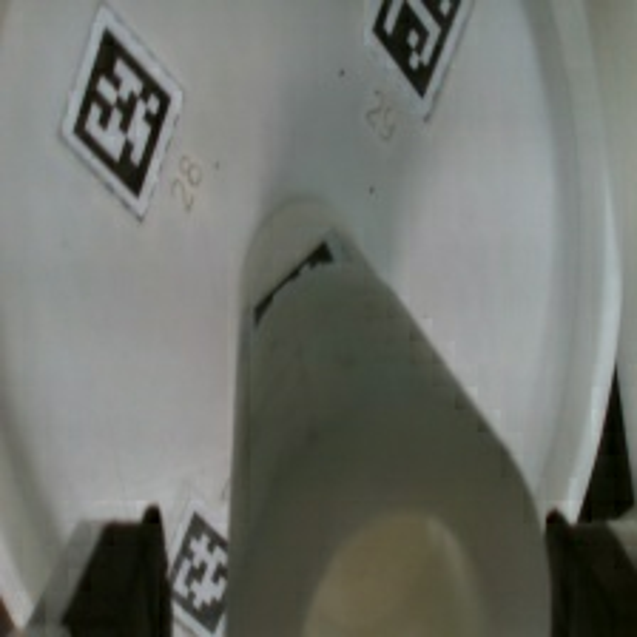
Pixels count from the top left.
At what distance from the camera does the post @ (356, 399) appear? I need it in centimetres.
Around 5.7 cm.
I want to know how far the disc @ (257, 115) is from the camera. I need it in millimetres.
It's roughly 135 mm from the lens.
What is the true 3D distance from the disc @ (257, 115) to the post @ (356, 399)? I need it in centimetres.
I'd say 9.0 cm.
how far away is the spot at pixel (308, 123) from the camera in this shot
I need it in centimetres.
13.7 cm, roughly.
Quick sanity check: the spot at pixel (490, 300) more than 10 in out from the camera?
No.
